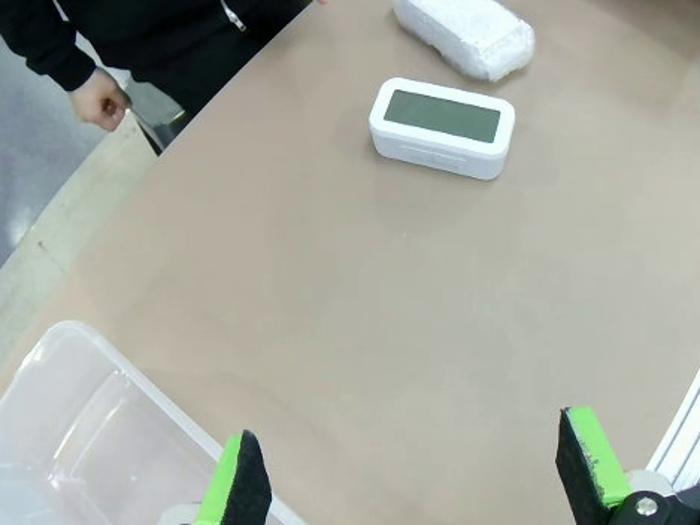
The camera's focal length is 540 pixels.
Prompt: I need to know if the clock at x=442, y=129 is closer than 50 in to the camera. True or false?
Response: True.

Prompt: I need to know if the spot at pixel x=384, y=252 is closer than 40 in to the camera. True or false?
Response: True.

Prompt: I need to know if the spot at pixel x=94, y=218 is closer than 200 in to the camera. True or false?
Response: True.

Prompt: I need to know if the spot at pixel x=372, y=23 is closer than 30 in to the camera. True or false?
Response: True.

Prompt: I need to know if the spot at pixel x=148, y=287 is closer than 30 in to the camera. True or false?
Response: True.

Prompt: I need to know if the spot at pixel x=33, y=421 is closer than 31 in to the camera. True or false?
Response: True.

